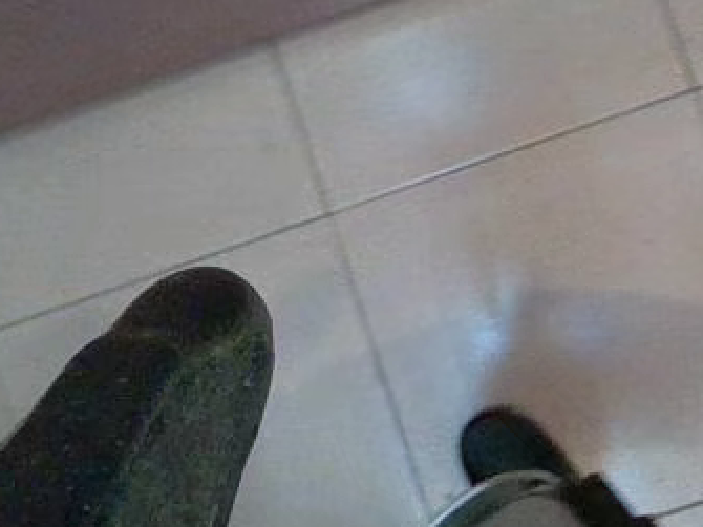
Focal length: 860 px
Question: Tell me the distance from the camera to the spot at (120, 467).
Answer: Around 6.7 cm.

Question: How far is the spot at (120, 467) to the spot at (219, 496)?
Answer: Around 2.6 cm.

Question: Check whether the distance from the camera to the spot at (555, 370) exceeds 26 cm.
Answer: Yes.

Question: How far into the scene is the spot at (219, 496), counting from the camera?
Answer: Around 9.1 cm.

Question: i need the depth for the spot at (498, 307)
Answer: Around 64.1 cm.

